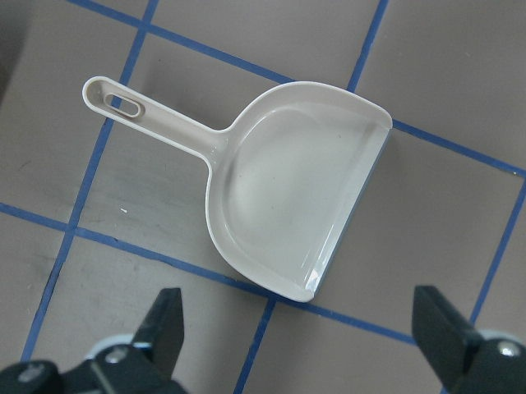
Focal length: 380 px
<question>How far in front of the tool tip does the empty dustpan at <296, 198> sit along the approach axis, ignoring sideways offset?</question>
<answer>28 centimetres</answer>
